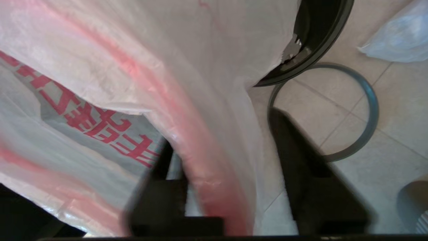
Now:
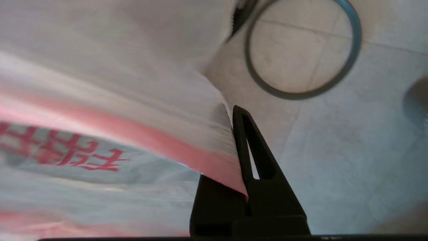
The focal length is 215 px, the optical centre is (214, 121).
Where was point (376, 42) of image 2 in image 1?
[387, 133]
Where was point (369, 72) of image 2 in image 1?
[374, 157]
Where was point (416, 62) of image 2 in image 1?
[417, 163]
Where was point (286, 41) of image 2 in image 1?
[309, 104]
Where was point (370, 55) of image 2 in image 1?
[379, 143]
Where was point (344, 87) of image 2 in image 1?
[348, 163]
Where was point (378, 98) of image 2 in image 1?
[376, 184]
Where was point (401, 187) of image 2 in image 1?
out of view
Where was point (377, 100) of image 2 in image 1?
[375, 186]
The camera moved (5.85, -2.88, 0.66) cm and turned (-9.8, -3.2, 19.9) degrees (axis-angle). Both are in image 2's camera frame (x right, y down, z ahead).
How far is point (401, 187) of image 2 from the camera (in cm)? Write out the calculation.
In image 1: out of view, so can't triangulate
Depth by eye ≈ 61.9 cm
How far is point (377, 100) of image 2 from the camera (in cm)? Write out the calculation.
In image 1: (375, 186)
Lens distortion: small
Corrected for the turn = (375, 186) rotated by (9.8, 3.2, -19.9) degrees = (399, 89)
Disparity in x = 399 − 377 = 22 px
Pixels from centre = 399 − 214 = 185 px
Depth = (focal length × move right − pixels from centre × move ahead) ÷ disparity = (215 × 5.85 − 185 × 0.66) ÷ 22 = (1257.75 − 122.1) ÷ 22 = 1135.65 ÷ 22 = 51.6 cm
